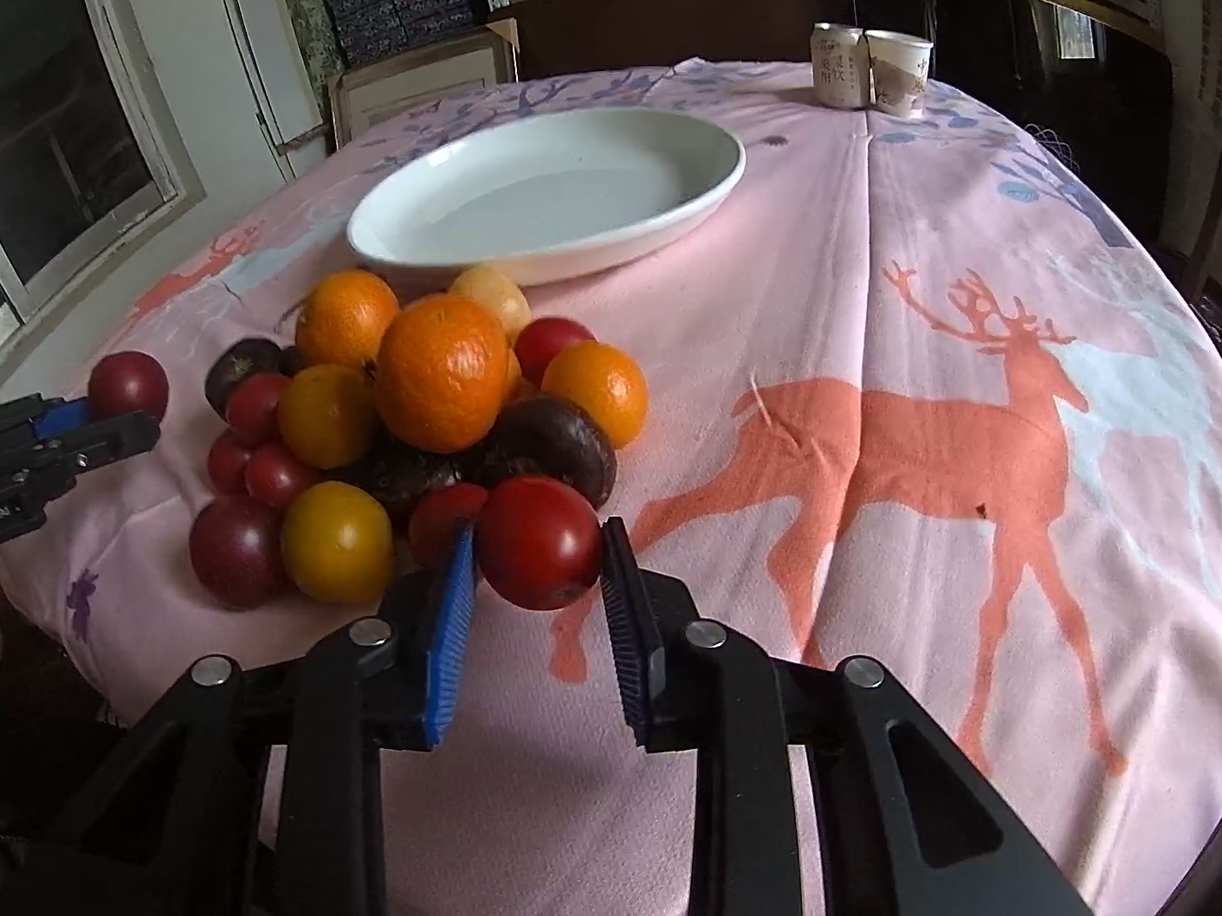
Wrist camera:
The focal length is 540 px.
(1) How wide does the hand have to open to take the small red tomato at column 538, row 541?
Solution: The estimated width of the small red tomato at column 538, row 541 is 2.8 centimetres.
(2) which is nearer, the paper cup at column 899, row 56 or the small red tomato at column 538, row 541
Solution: Looking at the paper cup at column 899, row 56 and the small red tomato at column 538, row 541, what sits nearer the lens is the small red tomato.
